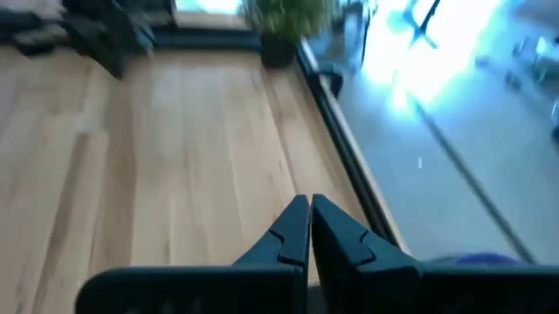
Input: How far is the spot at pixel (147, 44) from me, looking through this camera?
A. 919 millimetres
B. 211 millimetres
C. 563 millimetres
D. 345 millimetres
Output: C
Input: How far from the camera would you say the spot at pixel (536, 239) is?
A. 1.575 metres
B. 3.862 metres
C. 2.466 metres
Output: A
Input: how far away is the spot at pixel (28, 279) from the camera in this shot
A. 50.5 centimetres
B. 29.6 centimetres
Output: B
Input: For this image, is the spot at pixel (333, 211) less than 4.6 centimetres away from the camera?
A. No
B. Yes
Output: A
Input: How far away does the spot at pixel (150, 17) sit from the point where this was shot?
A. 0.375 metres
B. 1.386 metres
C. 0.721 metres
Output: A
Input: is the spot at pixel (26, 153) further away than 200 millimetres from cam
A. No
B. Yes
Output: B
